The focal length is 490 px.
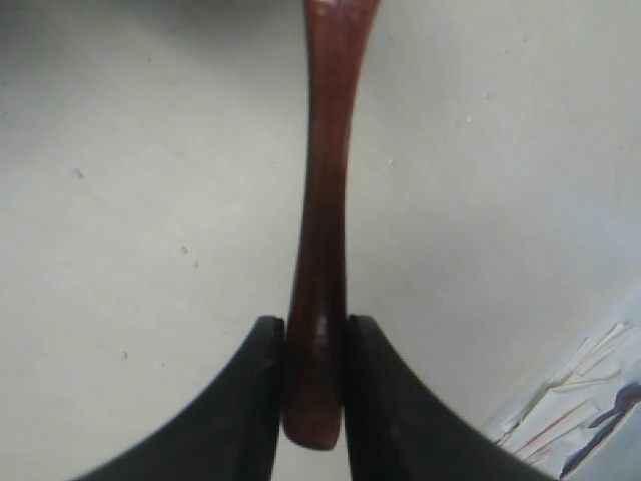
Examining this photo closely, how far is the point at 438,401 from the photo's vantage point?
8.2 cm

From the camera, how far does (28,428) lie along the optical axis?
23.6 centimetres

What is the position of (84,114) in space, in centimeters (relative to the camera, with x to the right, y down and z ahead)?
(-8.3, -3.7, 17.5)

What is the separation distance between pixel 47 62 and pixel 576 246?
36.9 cm

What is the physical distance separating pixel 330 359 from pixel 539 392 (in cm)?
47.3

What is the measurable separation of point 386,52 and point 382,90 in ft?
0.056

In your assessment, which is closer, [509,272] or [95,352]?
[95,352]

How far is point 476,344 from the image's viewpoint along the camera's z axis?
395mm

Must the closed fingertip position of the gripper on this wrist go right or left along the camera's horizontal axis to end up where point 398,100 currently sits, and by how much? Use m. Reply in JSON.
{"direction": "right", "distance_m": 0.038}

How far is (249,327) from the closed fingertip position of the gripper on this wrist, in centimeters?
15.7

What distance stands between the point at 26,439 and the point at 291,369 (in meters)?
0.201

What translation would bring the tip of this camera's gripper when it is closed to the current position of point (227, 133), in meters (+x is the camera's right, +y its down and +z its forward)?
(-0.037, -0.067, 0.084)

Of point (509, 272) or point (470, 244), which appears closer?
point (470, 244)

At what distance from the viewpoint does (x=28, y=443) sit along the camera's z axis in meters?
0.241

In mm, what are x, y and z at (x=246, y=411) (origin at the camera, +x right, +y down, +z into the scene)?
(-11, 29, 76)

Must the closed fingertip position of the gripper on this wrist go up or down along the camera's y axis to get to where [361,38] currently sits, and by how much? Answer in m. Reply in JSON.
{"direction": "up", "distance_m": 0.067}

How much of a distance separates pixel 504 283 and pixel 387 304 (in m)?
0.105

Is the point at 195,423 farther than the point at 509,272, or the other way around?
the point at 509,272

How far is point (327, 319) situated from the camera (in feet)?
0.348

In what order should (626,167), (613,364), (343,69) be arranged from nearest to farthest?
(343,69), (626,167), (613,364)

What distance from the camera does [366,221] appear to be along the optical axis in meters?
0.268

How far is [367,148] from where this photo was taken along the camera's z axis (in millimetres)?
241

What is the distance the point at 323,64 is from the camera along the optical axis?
0.097 meters

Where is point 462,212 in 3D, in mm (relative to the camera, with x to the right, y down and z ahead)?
(87, -4, 301)

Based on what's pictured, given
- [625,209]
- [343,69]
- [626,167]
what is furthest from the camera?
[625,209]

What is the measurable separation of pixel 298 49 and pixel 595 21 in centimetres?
17.4

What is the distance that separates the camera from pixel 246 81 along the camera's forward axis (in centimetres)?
19.5
